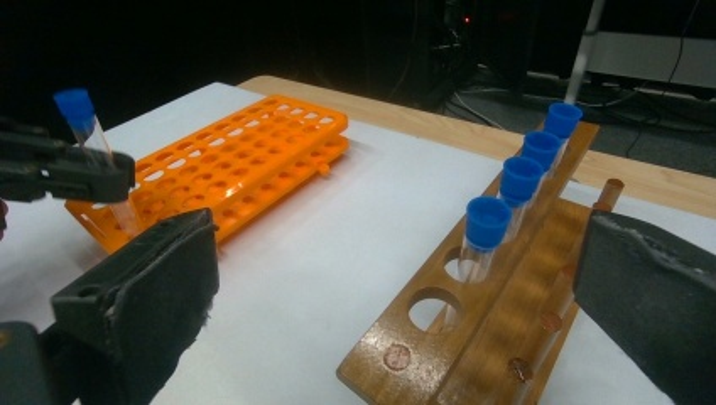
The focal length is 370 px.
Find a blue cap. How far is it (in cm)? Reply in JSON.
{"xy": [488, 220], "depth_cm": 14.1}
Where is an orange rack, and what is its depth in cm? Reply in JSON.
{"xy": [235, 164], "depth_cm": 32.8}
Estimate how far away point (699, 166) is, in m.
1.321
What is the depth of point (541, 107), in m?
1.769
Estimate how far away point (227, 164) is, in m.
0.335
